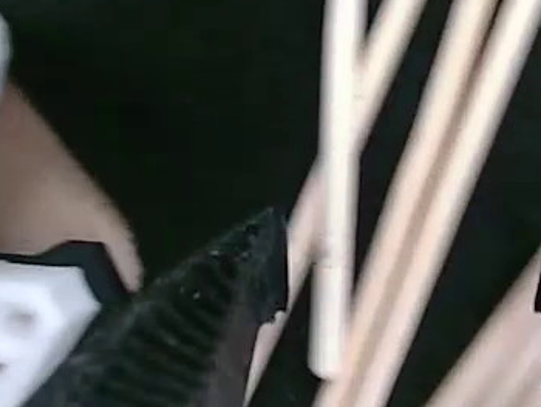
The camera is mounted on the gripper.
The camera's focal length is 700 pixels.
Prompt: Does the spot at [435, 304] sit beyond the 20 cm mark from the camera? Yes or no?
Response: no

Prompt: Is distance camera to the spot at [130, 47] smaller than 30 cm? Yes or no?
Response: yes

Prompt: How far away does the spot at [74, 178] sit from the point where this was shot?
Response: 15.0 cm

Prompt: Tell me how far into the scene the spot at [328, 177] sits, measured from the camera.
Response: 13.6 cm

